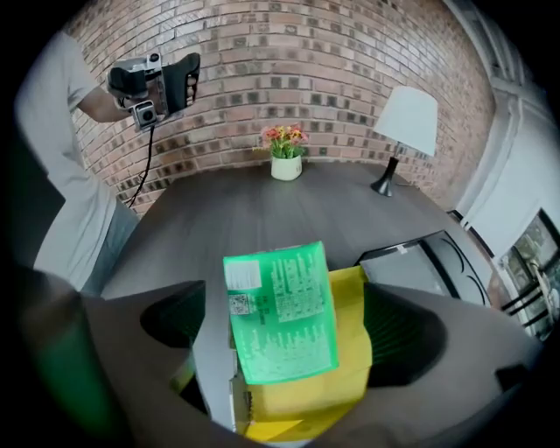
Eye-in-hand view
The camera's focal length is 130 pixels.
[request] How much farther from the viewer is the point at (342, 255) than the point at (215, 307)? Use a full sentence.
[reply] From the viewpoint, the point at (342, 255) is farther than the point at (215, 307) by approximately 72 mm.
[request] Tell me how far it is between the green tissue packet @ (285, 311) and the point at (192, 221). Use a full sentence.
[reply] The real-world distance between the green tissue packet @ (285, 311) and the point at (192, 221) is approximately 352 mm.
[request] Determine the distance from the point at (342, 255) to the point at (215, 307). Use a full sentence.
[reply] The straight-line distance between the point at (342, 255) and the point at (215, 307) is 251 mm.
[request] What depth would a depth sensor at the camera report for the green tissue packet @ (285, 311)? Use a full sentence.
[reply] The camera depth at the green tissue packet @ (285, 311) is 103 mm.
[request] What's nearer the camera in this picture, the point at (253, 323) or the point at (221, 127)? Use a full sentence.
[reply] Measured from the camera, the closer of the point at (253, 323) and the point at (221, 127) is the point at (253, 323).
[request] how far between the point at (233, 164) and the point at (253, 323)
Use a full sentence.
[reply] The point at (253, 323) lies at a distance from the point at (233, 164) of about 651 mm.
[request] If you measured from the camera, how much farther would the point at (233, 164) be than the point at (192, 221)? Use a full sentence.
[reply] Measured from the camera, the point at (233, 164) sits behind the point at (192, 221) by 261 mm.
